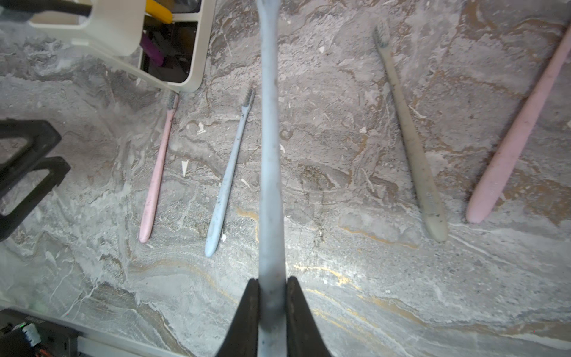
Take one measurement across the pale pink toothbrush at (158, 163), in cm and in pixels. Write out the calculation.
Actual size ≈ 18.9 cm
Opposite edges: (143, 243), (173, 92)
Size in the image = √((173 - 143)² + (243 - 92)²) = 154 px
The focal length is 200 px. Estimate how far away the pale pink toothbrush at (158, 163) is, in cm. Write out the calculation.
Distance = focal length · actual size / size in the image = 200 · 18.9 / 154 = 24.5 cm
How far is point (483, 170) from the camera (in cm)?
16.8
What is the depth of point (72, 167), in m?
0.317
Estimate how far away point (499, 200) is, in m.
0.166
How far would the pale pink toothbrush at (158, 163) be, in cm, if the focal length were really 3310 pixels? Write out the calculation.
Distance = focal length · actual size / size in the image = 3310 · 18.9 / 154 = 406.2 cm
